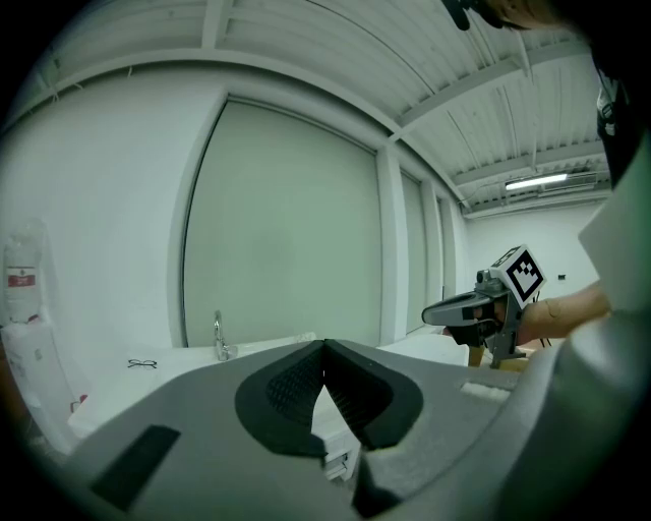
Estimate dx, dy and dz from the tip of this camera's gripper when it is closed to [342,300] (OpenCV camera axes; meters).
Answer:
(0.120, 0.263, 1.084)

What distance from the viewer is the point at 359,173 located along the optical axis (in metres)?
1.41

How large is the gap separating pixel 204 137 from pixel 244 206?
0.56m

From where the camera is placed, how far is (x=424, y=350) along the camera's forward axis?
1106mm

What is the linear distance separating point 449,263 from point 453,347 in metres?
1.77

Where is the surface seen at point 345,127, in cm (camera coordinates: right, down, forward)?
(19.4, -135.2, 126.1)

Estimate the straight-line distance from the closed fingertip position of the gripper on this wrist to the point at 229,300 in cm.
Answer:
89.7

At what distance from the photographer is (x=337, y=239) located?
3.954 feet

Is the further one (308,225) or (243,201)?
(308,225)

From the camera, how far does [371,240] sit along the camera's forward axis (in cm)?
141.4

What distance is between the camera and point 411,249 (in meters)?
1.77

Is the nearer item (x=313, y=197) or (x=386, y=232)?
(x=313, y=197)

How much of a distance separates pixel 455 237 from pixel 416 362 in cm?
326.0

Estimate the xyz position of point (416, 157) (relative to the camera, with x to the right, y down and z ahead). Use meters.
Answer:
(1.303, -1.500, 1.778)

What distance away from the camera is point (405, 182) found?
1.85 m

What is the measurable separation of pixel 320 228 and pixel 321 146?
2.607 feet

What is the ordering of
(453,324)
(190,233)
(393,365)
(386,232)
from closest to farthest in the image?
(393,365), (453,324), (190,233), (386,232)

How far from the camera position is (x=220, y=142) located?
76.6 cm

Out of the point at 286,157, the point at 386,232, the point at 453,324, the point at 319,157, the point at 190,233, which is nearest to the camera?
the point at 453,324

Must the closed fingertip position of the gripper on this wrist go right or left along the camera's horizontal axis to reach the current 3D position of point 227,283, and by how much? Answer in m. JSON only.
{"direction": "left", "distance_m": 0.574}

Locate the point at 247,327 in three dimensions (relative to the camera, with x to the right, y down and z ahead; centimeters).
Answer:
(-47.1, 39.8, 82.3)

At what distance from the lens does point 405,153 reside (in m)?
1.62

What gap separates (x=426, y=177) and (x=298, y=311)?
2571 millimetres

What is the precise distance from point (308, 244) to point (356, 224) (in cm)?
51.1

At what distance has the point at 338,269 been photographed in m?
1.19

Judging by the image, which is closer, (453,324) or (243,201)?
(453,324)

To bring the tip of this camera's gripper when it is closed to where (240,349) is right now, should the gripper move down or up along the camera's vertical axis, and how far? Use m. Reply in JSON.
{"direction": "down", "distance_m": 0.391}
